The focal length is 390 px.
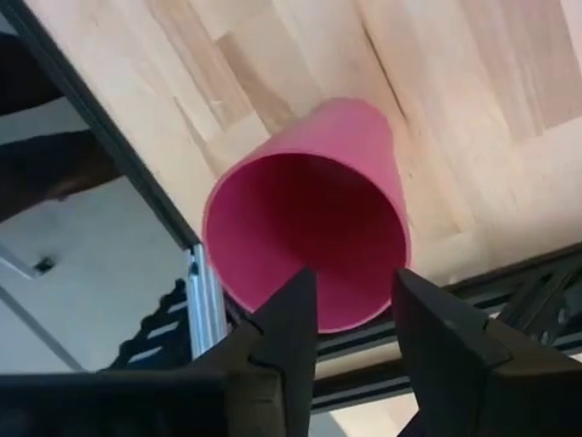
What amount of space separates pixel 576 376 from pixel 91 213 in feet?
4.389

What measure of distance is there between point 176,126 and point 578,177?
0.877 ft

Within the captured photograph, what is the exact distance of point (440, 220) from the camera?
0.267m

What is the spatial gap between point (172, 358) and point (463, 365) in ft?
1.324

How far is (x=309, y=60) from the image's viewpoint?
0.785ft

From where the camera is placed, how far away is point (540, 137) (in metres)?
0.226

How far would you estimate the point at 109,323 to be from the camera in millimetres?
1451

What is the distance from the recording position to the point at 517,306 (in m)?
0.239

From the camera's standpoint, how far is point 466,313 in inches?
2.96

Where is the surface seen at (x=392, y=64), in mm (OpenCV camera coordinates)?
(60, -91, 229)

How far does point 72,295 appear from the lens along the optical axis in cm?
142.6

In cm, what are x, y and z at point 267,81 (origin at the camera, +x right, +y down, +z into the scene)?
(-1.4, -8.6, 25.2)

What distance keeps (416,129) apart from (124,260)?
1.217 meters

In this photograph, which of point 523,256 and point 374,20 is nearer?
point 374,20

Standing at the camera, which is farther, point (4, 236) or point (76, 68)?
point (4, 236)

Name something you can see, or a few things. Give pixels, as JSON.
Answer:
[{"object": "magenta cup", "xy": [307, 215]}]

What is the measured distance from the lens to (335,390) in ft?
1.139

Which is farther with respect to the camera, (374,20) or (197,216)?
(197,216)
